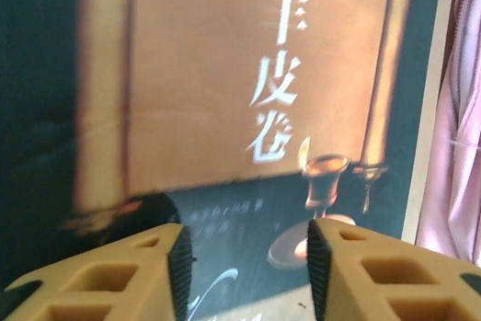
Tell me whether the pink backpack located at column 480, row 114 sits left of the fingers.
no
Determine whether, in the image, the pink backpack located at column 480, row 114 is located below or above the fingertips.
In the image, the pink backpack located at column 480, row 114 is above the fingertips.
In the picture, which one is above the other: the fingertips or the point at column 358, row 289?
The fingertips appear above the point at column 358, row 289 in the picture.
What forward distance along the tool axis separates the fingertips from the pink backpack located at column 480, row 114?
0.069 m in the pointing direction.
